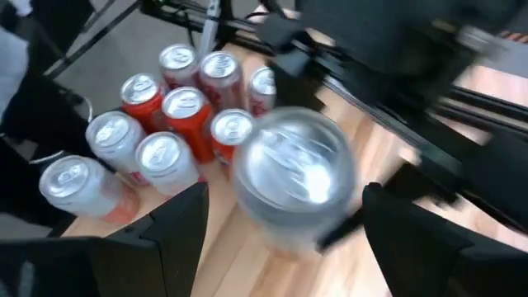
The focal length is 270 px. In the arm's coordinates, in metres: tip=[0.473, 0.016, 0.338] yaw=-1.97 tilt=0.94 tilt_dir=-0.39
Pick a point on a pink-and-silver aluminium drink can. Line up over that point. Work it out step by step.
Pink-and-silver aluminium drink can: at (220, 69)
Where the gripper would land: (290, 205)
Error right in the image ≈ -0.079 m
Error up in the image ≈ 0.265 m
Image right, in the arm's axes = (cos(yaw), sin(yaw)) = (cos(-1.97), sin(-1.97)) = (-0.389, -0.921)
Image up, in the arm's axes = (-sin(yaw), cos(yaw)) = (0.921, -0.389)
Move = error right × image right + error up × image up = -0.079 × (-0.389, -0.921) + 0.265 × (0.921, -0.389) = (0.275, -0.030) m
Goal = tip + move = (0.473, 0.016) + (0.275, -0.030) = (0.748, -0.014) m
Distance to move = √(0.275² + (-0.030)²) = 0.277 m
Lined up before moving (within 0.02 m)? 0.277 ≥ 0.02, so no
